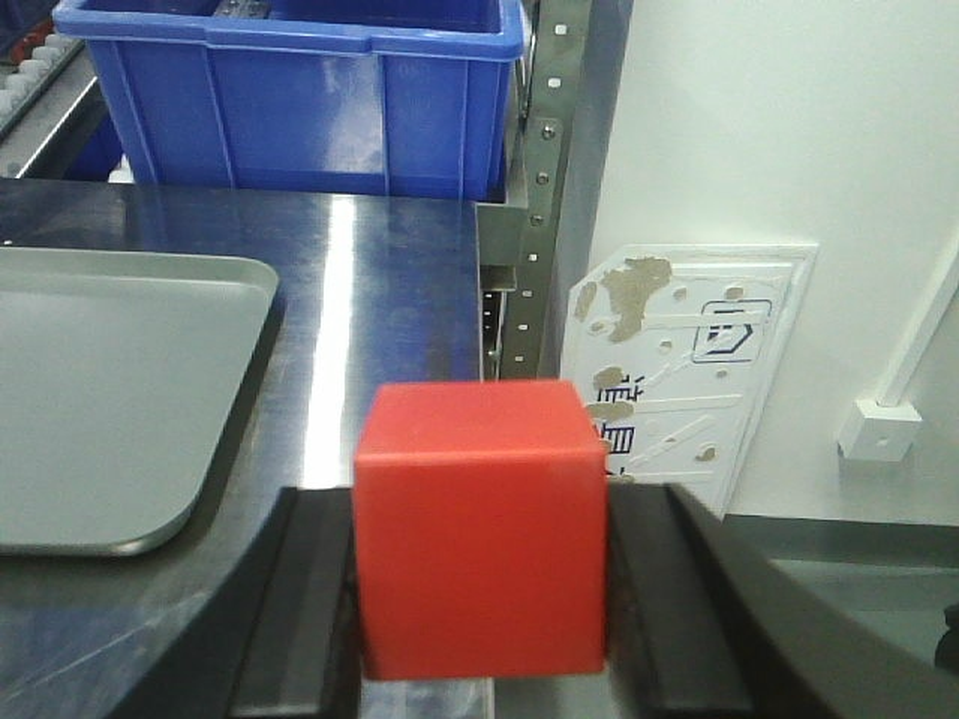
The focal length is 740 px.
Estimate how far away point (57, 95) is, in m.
0.748
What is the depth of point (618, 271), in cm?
93.3
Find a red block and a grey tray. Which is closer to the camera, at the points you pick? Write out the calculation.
Red block: at (481, 487), depth ≈ 9.6 cm
Grey tray: at (128, 345), depth ≈ 44.3 cm
Comparison: 9.6 < 44.3
Closer: red block
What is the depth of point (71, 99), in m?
0.742
